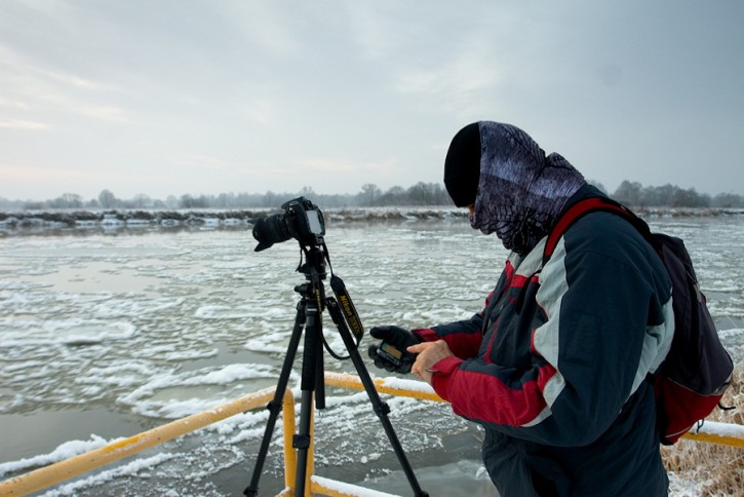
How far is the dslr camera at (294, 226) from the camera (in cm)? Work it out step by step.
Opposite edges: (252, 227), (325, 227)
Actual size ~ 31.7 cm
Size in pixels = 325 - 252 = 73 px
Focal length ~ 450 px
Distance from the camera = focal length * actual size / size in pixels = 450 * 31.7 / 73 = 195.4 cm
